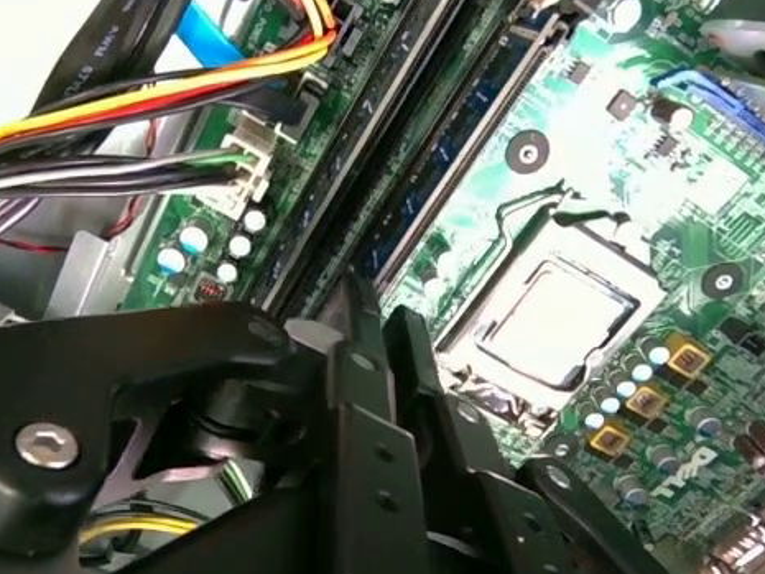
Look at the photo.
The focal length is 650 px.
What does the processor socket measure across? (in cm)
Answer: 5.6
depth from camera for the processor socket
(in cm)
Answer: 19.6
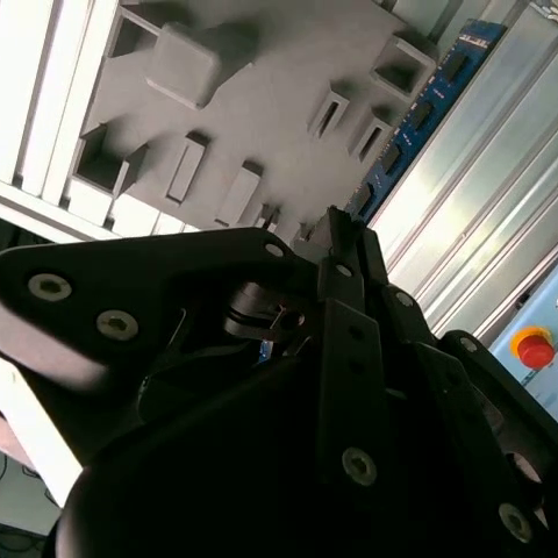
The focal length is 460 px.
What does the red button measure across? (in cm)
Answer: 2.8
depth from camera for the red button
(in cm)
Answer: 39.7
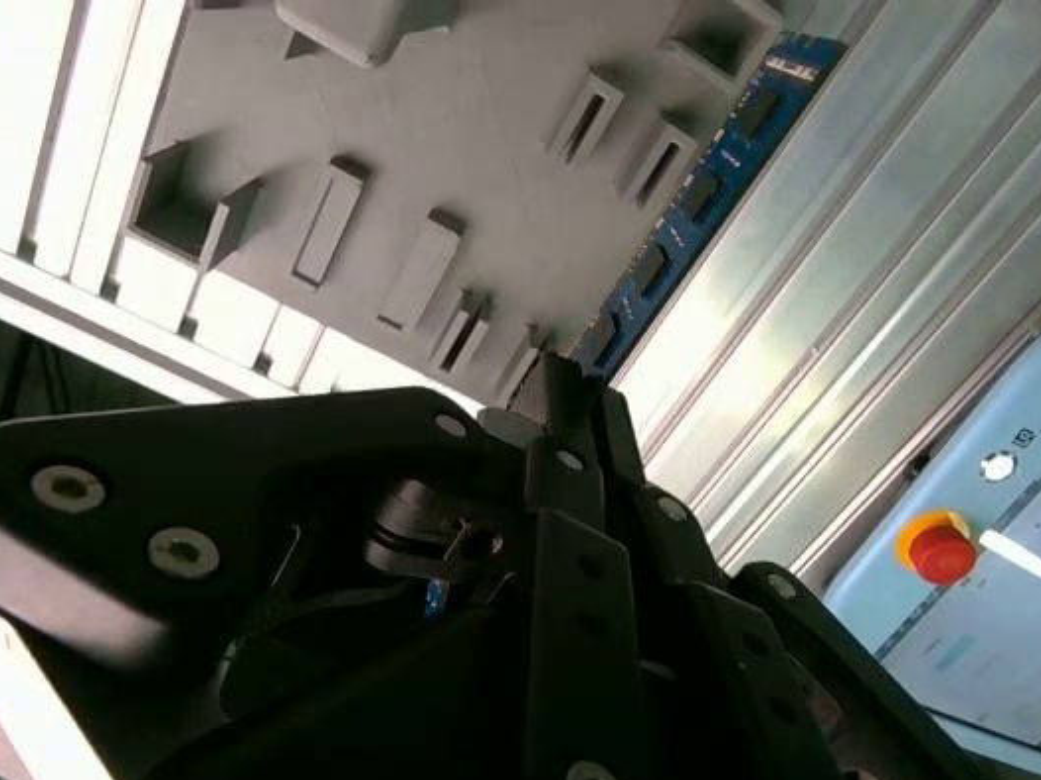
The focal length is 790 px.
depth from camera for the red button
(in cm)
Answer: 38.3
